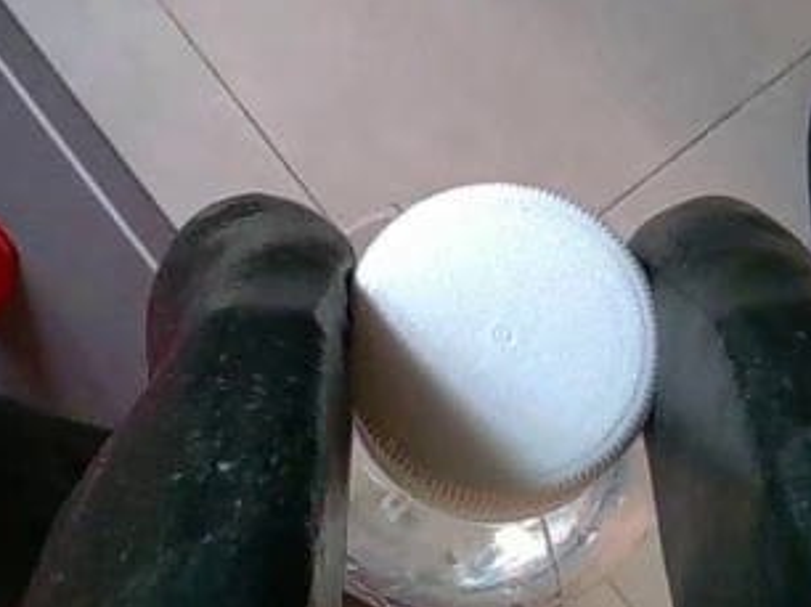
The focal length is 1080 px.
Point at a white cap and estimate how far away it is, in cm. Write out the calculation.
Pixel: (502, 311)
Opposite edges: (504, 186), (504, 518)
Size in the image = 518 - 186 = 332 px
Real size: about 2.8 cm
Distance = focal length * real size / size in the image = 1080 * 2.8 / 332 = 9.1 cm
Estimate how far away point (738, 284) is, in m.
0.08
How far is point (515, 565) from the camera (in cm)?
11.1
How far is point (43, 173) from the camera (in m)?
0.74
